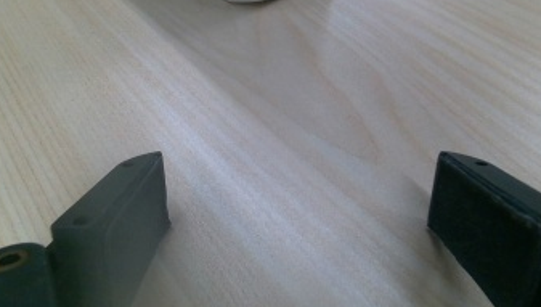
**Can you tell how far pixel (7, 129) is from the camera?**
12.1 cm

**what depth is pixel (427, 153) at**
11.5 cm

**Tell which is farther away: pixel (243, 36) or pixel (321, 201).**
pixel (243, 36)

**Is pixel (475, 195) or pixel (106, 108) the nearer one?**
pixel (475, 195)

